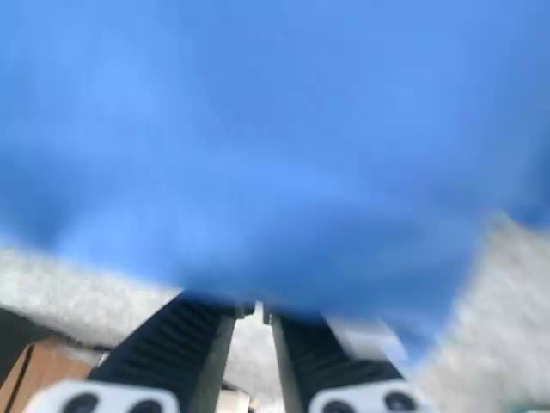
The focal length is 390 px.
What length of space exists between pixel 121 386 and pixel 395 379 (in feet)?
0.178

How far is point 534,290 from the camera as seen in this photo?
11.9 cm

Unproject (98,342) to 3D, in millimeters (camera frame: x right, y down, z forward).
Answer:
(-108, 80, 228)

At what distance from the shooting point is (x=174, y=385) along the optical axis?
0.078 meters

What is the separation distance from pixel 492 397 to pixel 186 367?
174mm

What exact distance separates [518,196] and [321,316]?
5.8 cm

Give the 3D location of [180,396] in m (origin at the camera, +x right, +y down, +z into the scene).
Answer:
(-0.020, 0.037, 0.076)

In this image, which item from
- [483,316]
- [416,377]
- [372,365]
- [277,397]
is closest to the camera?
[372,365]

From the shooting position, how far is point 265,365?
20.8 centimetres

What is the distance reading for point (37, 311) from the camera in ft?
0.677

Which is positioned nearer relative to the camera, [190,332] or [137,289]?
[190,332]

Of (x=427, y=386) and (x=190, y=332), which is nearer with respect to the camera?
(x=190, y=332)

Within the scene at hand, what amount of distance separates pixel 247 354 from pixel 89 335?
0.093 m

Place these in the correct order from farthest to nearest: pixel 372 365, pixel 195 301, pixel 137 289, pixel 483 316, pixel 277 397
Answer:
pixel 277 397, pixel 137 289, pixel 483 316, pixel 195 301, pixel 372 365

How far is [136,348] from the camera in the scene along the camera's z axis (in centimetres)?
8.7

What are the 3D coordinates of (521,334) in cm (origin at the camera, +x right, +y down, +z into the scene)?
(8.6, 4.6, 14.1)

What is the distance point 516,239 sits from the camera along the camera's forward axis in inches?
4.06

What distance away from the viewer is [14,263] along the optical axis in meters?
0.165

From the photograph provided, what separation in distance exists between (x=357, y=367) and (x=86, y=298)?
146mm

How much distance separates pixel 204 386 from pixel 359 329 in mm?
38

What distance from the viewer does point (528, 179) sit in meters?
0.089

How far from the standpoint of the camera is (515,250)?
0.349ft
